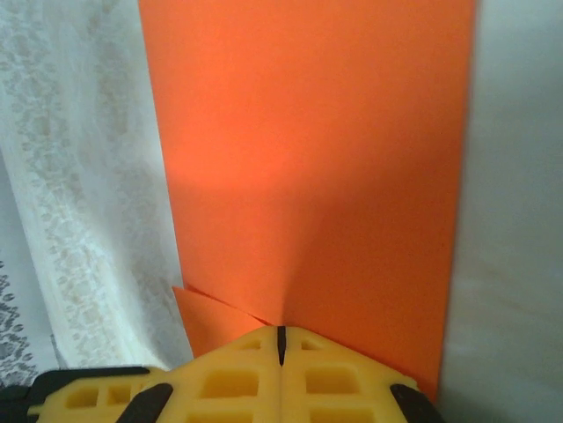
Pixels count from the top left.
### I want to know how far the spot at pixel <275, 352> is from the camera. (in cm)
7.6 centimeters.

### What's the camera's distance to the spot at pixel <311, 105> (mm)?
70 millimeters.

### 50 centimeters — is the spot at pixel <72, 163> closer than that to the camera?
Yep.

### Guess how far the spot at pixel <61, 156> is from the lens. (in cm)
23.7 centimeters.

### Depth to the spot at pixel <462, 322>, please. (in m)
0.058 meters.

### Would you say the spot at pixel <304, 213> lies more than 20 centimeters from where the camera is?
Nope.

